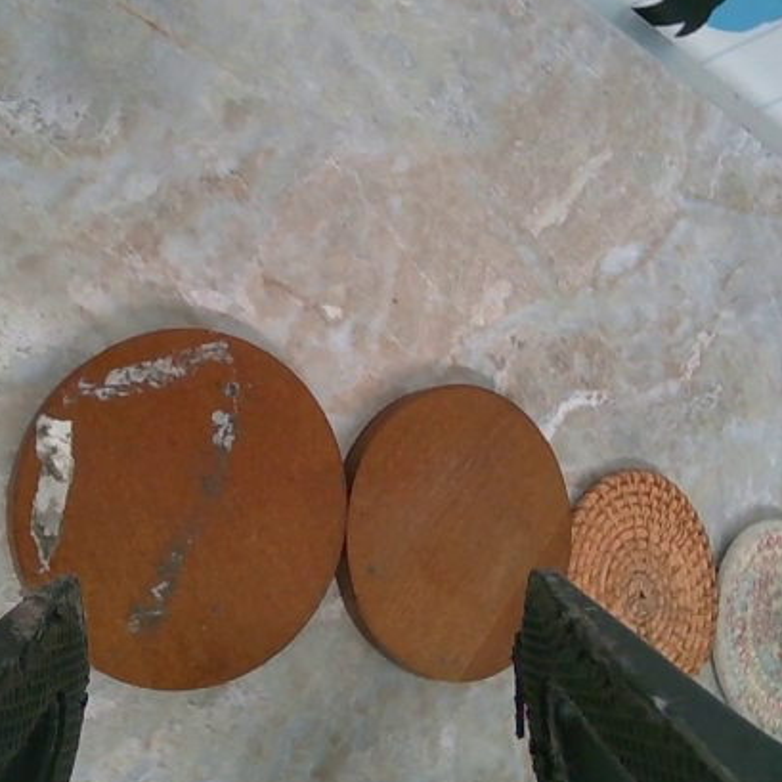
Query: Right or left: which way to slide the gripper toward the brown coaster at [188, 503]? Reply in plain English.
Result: From the hand's current position, the brown coaster at [188, 503] is to the left.
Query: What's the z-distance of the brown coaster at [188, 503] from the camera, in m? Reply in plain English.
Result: The estimated depth of the brown coaster at [188, 503] from the camera is 0.229 m.
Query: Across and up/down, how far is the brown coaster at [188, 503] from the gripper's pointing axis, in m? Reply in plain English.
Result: To center the brown coaster at [188, 503] on the tool axis, the gripper moves 0.034 m to the left and 0.072 m down.
